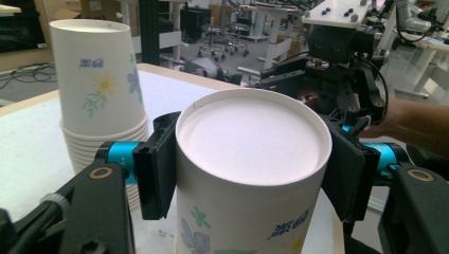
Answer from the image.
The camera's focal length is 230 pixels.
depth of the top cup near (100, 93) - 0.171 m
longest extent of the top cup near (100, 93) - 0.091 m
